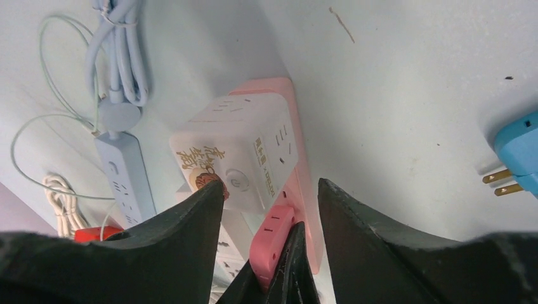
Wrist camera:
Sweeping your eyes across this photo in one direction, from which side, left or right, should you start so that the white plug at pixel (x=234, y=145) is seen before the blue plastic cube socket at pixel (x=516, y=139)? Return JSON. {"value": "left"}
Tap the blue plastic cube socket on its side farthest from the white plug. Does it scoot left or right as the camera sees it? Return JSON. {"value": "left"}
